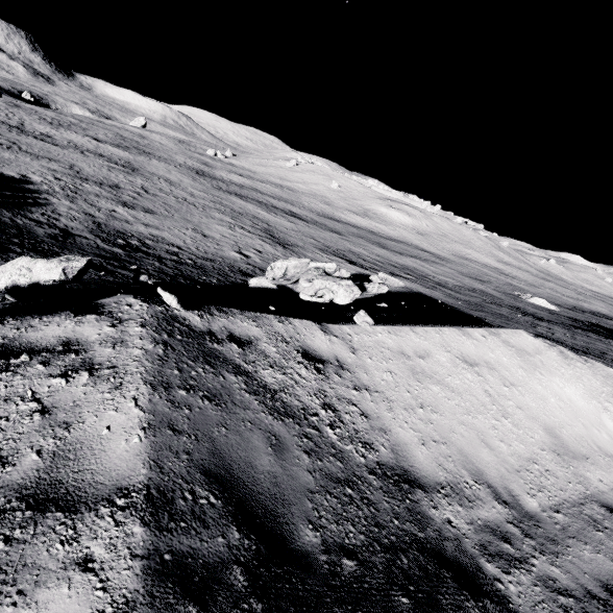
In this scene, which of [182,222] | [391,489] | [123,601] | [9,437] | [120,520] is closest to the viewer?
[123,601]

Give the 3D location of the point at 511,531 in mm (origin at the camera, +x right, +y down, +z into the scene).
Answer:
(2795, 3075, 4662)

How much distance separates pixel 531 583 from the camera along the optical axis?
401 centimetres

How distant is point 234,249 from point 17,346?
2527cm

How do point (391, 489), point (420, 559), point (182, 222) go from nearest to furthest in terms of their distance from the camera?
1. point (420, 559)
2. point (391, 489)
3. point (182, 222)

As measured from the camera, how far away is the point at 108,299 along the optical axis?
5048 millimetres

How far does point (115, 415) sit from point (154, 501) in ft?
3.33

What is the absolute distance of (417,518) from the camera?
4192mm

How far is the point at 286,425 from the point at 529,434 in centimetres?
524

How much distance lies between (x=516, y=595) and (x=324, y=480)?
245cm

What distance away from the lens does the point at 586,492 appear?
5963mm

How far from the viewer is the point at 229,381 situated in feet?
14.8

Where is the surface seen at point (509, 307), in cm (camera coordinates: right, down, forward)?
(2685, 6, 4513)

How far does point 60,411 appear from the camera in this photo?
3235 millimetres

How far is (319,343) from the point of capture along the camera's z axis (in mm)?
6246

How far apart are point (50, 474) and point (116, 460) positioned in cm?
50

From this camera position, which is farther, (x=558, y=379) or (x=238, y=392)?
(x=558, y=379)

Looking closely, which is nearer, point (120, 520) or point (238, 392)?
point (120, 520)

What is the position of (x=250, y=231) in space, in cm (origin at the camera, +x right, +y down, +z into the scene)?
(-629, -833, 3705)

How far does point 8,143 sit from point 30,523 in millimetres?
50101

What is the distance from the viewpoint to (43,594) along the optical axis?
201cm

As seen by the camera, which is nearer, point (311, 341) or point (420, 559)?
point (420, 559)

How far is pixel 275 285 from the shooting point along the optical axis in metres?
10.7
